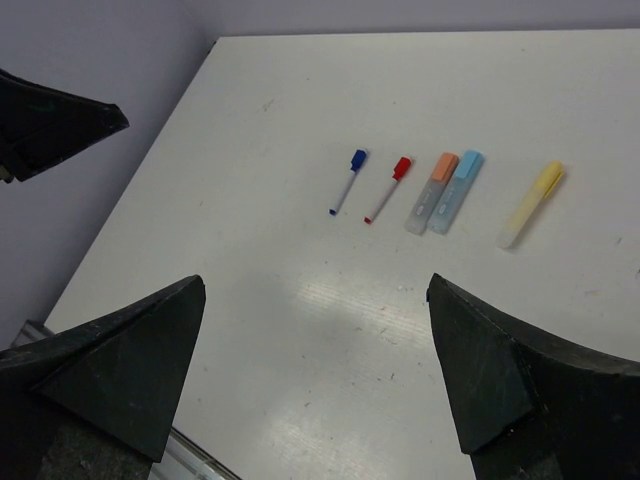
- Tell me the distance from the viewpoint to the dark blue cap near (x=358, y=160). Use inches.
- about 22.7 inches
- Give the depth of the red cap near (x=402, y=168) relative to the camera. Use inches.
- about 21.2 inches
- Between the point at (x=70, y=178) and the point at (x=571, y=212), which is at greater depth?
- the point at (x=70, y=178)
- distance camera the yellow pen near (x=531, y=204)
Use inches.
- about 17.5 inches
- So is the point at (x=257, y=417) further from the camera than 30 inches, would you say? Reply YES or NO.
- NO
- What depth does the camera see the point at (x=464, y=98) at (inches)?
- about 21.9 inches
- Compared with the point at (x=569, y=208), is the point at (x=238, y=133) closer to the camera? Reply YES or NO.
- NO
